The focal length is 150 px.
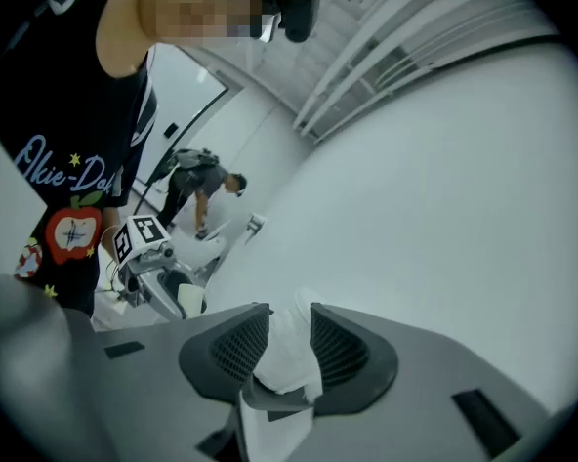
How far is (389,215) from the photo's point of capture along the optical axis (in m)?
0.257

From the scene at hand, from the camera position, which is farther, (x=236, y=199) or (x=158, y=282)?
(x=236, y=199)

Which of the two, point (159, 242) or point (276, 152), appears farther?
point (276, 152)

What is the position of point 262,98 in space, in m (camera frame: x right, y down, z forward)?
(-0.408, -2.045, 1.786)

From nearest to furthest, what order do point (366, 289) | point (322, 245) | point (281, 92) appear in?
point (366, 289) < point (322, 245) < point (281, 92)

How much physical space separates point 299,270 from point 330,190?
0.350 meters

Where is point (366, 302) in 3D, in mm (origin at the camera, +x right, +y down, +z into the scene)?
(112, 104, 188)

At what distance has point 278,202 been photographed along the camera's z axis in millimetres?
1366

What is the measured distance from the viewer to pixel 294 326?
0.458 feet

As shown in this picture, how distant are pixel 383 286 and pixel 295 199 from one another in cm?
79.9

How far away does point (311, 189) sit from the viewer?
0.775m

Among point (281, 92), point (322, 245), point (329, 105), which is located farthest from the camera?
point (281, 92)

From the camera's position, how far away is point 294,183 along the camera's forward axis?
1.420 meters

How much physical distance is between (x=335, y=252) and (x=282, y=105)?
8.307 feet

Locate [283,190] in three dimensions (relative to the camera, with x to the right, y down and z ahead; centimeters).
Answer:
(-6.0, -45.2, 162.6)

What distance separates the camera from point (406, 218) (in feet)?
0.720

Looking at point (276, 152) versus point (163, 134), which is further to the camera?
point (276, 152)

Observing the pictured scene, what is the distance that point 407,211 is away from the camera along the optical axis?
0.738 ft

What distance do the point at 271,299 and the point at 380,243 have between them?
1.000ft

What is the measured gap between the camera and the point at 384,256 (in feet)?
0.702

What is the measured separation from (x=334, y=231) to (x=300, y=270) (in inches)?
5.20

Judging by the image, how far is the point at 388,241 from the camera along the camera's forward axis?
0.225 meters

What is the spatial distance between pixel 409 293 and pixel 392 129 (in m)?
0.655
